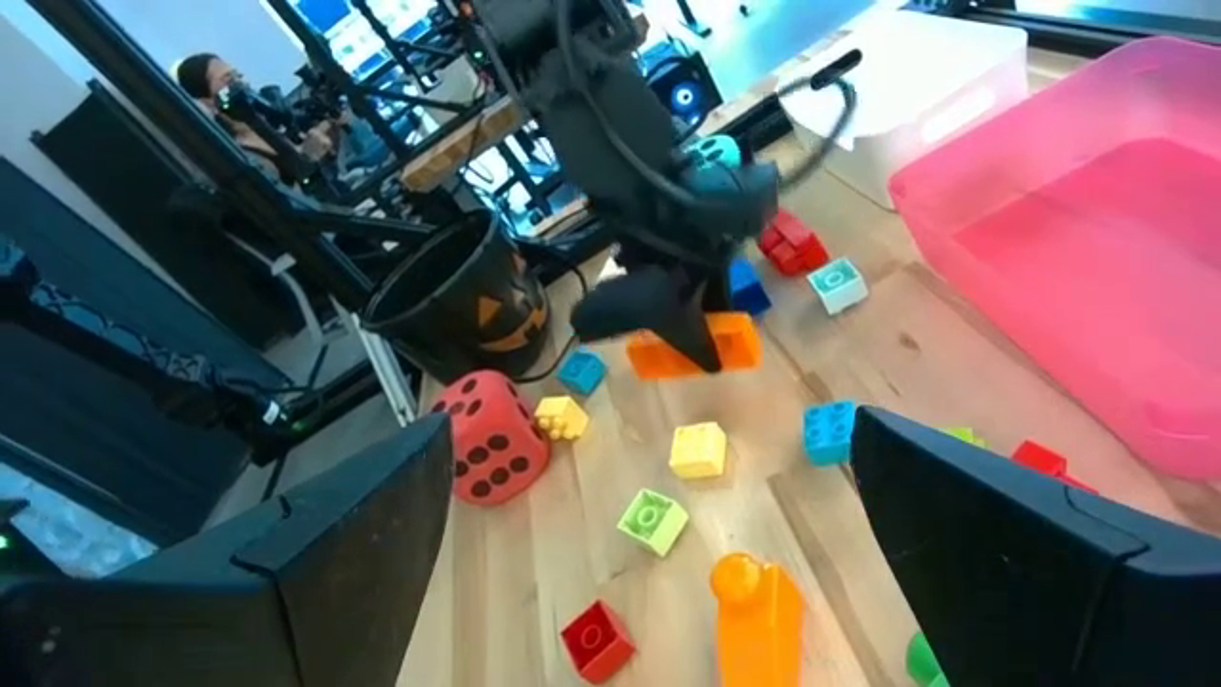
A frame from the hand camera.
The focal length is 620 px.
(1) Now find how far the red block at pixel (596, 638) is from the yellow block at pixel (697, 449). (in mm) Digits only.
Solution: 135
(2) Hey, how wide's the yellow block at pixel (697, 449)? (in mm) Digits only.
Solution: 35
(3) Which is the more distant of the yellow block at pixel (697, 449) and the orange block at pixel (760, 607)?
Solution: yellow block
